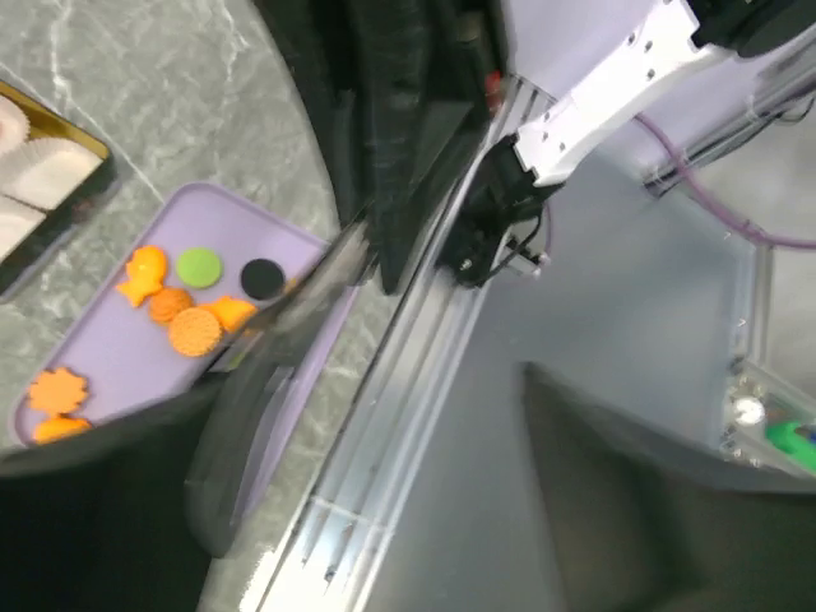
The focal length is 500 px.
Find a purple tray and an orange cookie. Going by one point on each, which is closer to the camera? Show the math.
Purple tray: pixel (202, 216), depth: about 53.3 cm
Orange cookie: pixel (194, 328), depth: about 47.7 cm
Depths: 47.7 < 53.3
Closer to the camera: orange cookie
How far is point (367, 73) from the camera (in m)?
0.147
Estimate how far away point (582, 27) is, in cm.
69.7
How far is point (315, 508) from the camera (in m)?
0.485
